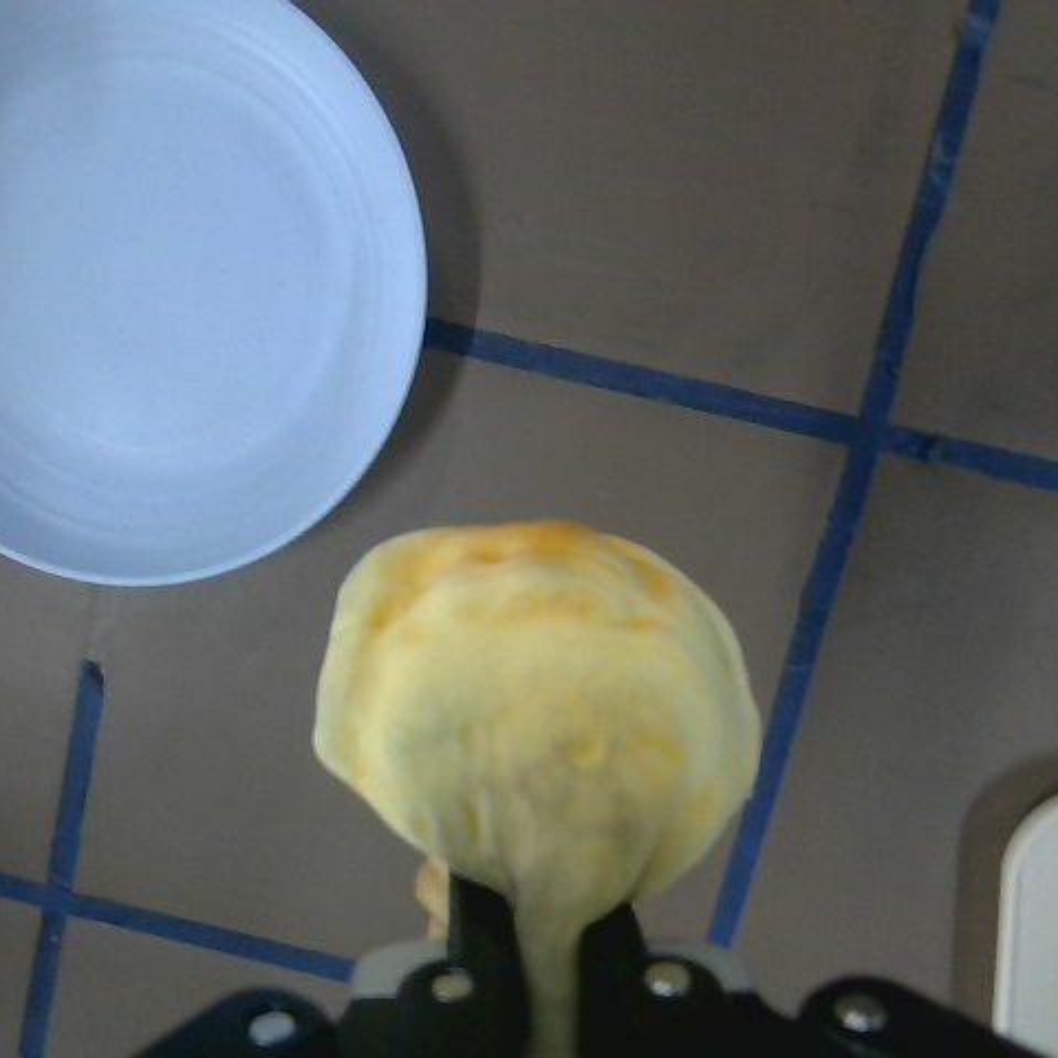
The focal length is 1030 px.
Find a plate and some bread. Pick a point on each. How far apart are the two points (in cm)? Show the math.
Plate: pixel (124, 241), depth ≈ 34.7 cm
Bread: pixel (534, 704), depth ≈ 13.0 cm
Gap across the image ≈ 17.1 cm
Depth gap = 34.7 - 13.0 = 21.7 cm
Straight-line distance = sqrt(gap across the image^2 + depth gap^2) = sqrt(17.1^2 + 21.7^2) = 27.6 cm
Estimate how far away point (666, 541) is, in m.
0.354
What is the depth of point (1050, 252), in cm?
33.2
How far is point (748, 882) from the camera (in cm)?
37.1
